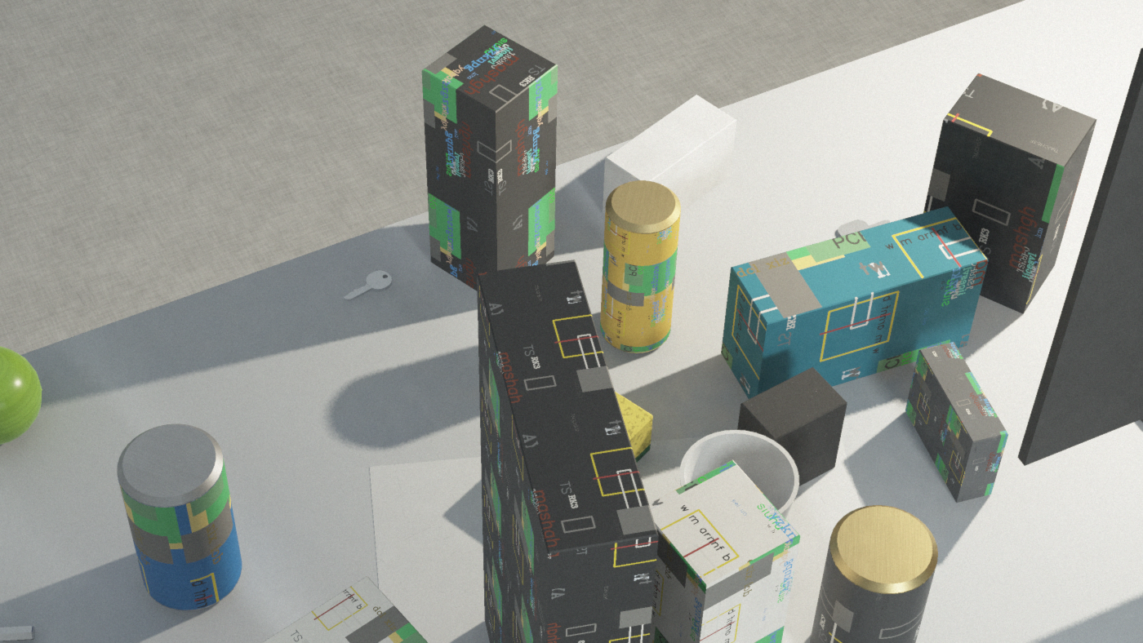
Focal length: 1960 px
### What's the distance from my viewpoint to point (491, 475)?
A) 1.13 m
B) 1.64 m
A

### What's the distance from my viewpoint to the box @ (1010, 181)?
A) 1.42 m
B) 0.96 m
A

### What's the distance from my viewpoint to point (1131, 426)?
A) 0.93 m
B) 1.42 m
B

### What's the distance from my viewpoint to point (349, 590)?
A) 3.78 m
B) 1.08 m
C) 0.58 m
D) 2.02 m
B

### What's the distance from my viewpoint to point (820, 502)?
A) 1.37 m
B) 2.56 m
A

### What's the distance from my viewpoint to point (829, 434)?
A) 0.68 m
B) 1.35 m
B

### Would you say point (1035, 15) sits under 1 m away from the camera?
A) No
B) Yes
A

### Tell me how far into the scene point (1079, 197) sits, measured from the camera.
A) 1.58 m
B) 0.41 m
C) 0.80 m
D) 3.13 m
A

